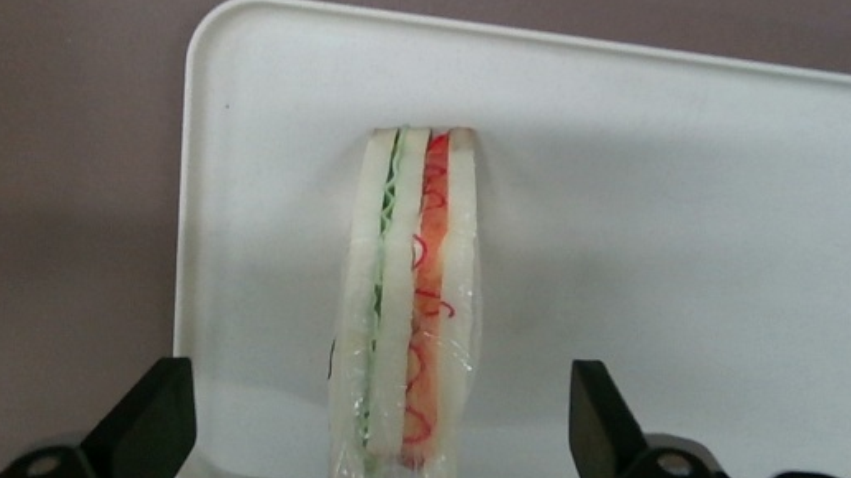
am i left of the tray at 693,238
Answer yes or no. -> Yes.
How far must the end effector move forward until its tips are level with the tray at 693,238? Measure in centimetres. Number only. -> 14.3
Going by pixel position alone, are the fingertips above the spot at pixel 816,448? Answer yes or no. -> Yes.
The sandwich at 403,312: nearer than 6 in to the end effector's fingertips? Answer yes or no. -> Yes.
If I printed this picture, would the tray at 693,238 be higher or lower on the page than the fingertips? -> Higher.
